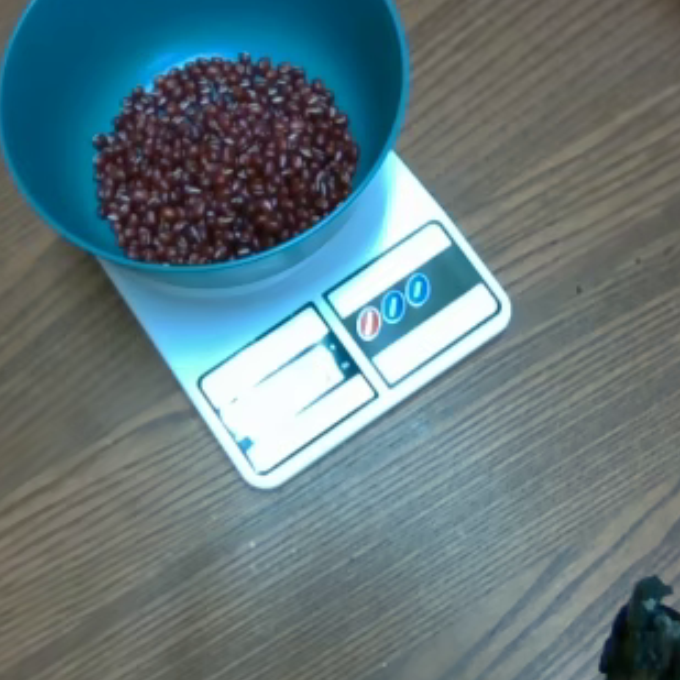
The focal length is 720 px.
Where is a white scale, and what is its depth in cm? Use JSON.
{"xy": [300, 353], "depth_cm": 34.3}
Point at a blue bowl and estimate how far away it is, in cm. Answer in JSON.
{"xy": [104, 34], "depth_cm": 33.3}
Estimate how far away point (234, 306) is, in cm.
34.9
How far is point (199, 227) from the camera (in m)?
0.333
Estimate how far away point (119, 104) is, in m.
0.355
